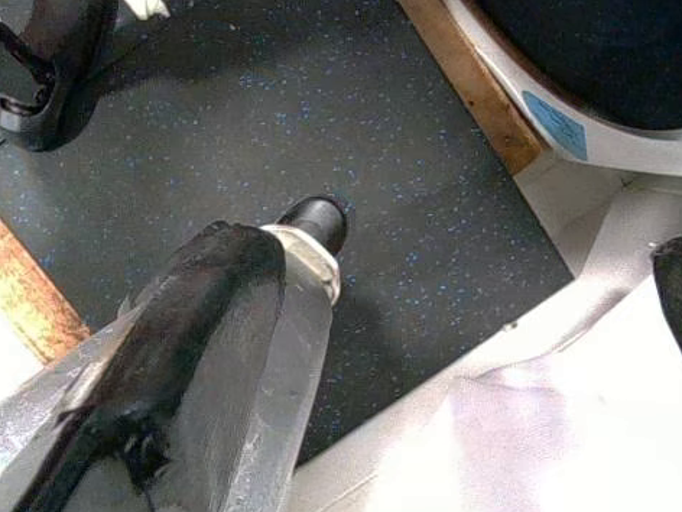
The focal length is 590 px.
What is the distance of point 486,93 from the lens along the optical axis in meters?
0.666

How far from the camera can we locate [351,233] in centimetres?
64.6

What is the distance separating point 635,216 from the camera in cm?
71.1

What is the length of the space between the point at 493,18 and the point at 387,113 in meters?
0.146

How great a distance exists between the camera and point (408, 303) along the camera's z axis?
2.172ft

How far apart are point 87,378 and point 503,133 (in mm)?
672

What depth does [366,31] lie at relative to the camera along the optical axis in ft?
1.967

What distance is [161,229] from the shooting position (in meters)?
0.649

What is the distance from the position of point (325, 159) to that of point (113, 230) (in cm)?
24.3

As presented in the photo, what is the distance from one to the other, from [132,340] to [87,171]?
2.067 ft

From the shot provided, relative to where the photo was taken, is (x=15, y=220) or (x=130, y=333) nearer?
(x=130, y=333)

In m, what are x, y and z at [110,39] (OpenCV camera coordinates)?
(-0.238, -0.224, 0.607)

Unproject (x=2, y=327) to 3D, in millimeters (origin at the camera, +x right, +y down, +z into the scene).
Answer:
(-406, 85, 734)

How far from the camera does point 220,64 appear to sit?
23.98 inches

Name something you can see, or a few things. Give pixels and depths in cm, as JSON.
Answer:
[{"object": "dark speckled floor mat", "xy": [263, 99], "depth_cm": 61.6}]

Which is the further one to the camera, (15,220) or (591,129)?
(15,220)

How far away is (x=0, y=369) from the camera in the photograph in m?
0.745

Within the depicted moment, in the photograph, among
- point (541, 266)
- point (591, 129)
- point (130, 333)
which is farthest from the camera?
point (541, 266)
